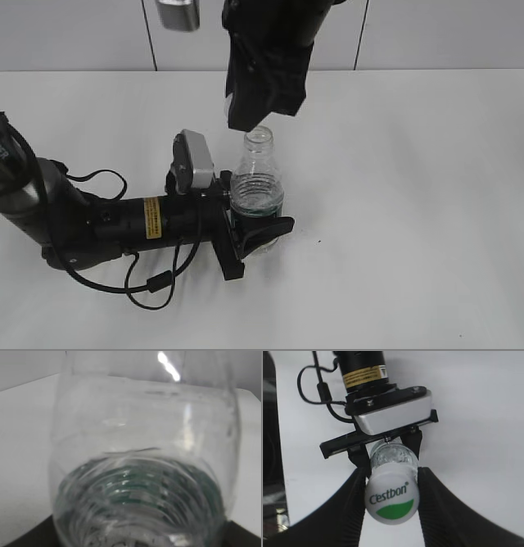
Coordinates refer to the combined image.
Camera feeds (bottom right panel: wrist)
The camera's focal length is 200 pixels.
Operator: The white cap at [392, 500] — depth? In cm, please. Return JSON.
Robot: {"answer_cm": 10.2}
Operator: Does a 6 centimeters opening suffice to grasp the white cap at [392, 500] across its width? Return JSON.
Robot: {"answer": true}
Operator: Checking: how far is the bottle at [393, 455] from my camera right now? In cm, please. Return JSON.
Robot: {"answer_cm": 22.8}
